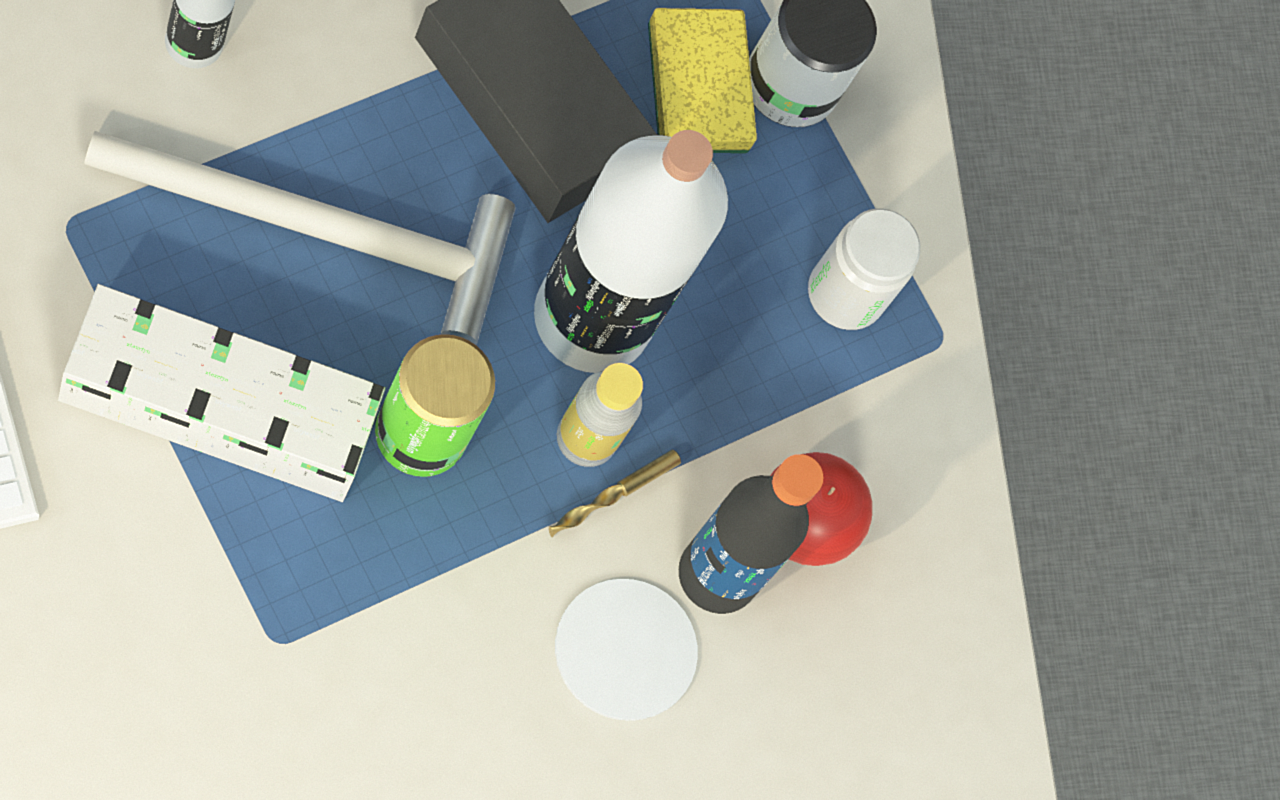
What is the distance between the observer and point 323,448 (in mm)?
2490

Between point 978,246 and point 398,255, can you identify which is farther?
point 978,246

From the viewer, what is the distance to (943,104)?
274.7cm

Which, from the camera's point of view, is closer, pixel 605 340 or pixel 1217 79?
pixel 605 340

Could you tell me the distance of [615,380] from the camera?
2489 millimetres

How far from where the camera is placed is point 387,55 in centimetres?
266.2

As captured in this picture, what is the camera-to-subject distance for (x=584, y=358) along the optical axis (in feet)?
8.500

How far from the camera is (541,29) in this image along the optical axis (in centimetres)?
263.3

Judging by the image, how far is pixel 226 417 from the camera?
97.72 inches

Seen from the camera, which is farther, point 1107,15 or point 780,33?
point 1107,15

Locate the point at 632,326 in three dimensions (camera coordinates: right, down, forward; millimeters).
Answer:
(-5, -51, 2526)

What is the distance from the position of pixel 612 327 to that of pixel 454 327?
12.3cm

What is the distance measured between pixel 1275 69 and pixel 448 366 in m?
1.423

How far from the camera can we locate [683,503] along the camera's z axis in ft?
8.524

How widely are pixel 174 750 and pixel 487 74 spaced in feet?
1.762

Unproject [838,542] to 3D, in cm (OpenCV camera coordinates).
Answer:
(14.0, 10.0, 254.8)

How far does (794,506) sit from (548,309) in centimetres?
28.5
